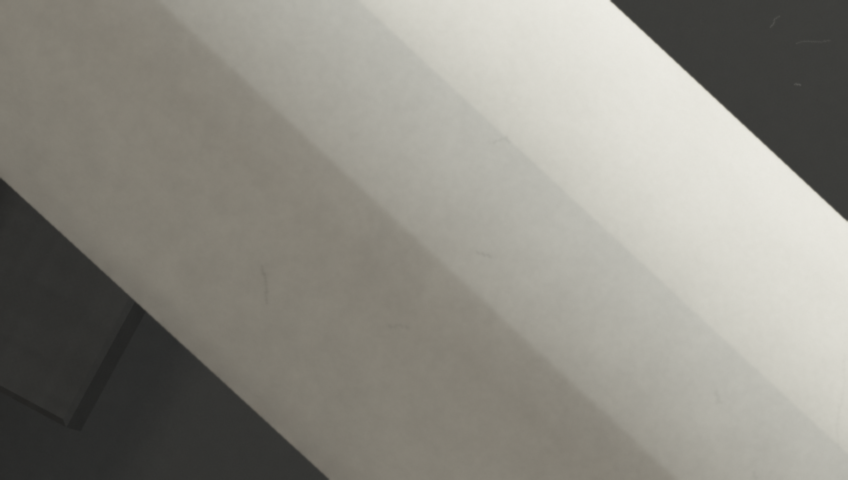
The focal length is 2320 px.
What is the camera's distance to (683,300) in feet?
0.96

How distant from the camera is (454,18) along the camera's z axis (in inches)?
11.65

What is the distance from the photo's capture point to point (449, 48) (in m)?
0.29

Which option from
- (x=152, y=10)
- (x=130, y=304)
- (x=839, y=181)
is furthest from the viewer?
(x=839, y=181)

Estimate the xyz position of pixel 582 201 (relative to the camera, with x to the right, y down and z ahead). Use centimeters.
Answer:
(2.0, -0.5, 29.3)

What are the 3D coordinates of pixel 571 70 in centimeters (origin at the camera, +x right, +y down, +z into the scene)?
(1.9, -2.2, 30.0)

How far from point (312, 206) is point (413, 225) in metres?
0.01

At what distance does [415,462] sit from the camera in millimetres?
303

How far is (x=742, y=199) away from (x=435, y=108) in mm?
43

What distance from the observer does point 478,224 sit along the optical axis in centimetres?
29.2

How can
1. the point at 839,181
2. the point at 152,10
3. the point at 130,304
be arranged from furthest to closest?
the point at 839,181
the point at 130,304
the point at 152,10

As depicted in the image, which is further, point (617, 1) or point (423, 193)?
point (617, 1)

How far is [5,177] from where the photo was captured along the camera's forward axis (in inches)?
12.68

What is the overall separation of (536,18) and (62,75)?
6.1 centimetres

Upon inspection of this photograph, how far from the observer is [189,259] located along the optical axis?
0.30 meters

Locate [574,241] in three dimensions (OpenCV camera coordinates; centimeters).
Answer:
(1.9, 0.0, 29.2)

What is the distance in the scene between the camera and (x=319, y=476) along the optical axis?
1.42m

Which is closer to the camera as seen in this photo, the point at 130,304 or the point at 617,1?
the point at 130,304

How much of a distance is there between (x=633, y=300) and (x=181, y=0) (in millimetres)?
68

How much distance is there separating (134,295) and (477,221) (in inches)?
2.25

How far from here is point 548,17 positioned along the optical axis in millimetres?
302

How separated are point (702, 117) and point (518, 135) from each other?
1.22 inches
